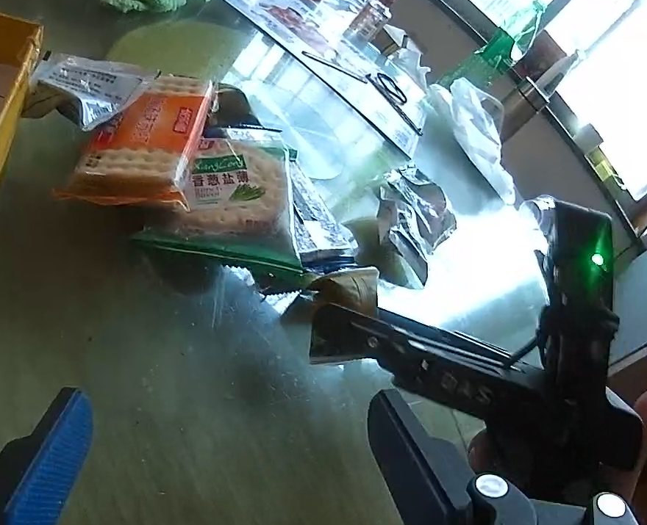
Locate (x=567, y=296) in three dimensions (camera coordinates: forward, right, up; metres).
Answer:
(0.176, 0.106, -0.013)

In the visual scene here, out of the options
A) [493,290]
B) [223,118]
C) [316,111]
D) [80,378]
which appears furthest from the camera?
[493,290]

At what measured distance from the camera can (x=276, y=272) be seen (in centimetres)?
22.0

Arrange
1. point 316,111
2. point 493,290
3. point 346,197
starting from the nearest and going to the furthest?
point 346,197, point 316,111, point 493,290

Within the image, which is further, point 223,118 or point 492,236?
point 492,236

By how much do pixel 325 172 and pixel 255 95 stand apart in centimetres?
9.3

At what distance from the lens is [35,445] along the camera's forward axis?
74 millimetres

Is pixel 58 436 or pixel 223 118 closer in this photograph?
pixel 58 436

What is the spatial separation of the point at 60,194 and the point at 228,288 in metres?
0.120

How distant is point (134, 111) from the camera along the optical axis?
228mm

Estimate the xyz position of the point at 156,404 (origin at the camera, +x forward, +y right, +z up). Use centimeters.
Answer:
(20.8, -8.1, -7.2)

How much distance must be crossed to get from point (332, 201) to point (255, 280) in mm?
112

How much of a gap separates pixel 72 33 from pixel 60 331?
0.240 meters

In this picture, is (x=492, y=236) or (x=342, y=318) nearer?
(x=342, y=318)

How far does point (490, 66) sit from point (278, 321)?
71.9 centimetres

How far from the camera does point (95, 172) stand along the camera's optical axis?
0.635 ft

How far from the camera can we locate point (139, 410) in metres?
0.200

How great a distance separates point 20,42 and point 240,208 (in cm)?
15.6

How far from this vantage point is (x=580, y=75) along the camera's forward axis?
54.95 inches

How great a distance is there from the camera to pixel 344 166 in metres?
0.411

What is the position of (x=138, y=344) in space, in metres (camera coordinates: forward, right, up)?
(0.219, -0.095, -0.043)

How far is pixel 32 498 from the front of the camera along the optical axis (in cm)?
6.4

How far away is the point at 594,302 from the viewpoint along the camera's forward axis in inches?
6.67
